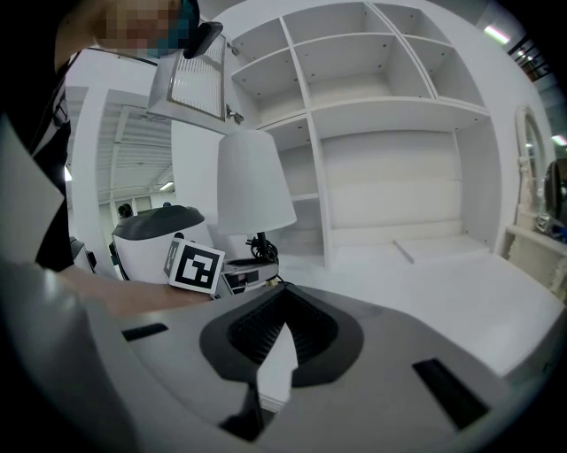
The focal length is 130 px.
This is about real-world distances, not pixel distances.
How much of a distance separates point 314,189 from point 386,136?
0.423 m

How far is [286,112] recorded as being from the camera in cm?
56.9

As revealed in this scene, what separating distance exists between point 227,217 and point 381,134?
695 mm

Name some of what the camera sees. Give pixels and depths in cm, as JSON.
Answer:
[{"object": "lamp", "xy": [255, 181], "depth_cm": 20.6}]

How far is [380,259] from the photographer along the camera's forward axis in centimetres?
43.0

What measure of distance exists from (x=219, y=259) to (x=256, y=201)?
0.103 metres

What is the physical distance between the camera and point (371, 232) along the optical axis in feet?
1.841

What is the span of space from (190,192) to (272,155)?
1.186 metres

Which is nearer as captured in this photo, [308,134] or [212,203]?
[308,134]

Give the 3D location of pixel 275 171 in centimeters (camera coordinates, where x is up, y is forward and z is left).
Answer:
(8.9, 22.4, 1.6)

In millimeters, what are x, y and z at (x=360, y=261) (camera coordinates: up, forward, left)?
(-146, 451, -279)

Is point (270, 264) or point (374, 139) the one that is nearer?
point (270, 264)

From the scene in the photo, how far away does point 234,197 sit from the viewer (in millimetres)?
208

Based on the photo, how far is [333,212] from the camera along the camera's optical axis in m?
0.623

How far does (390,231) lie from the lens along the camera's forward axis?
0.527 meters

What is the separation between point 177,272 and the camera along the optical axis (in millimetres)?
133

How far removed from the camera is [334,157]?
1.848 feet

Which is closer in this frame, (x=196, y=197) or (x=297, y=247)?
(x=297, y=247)
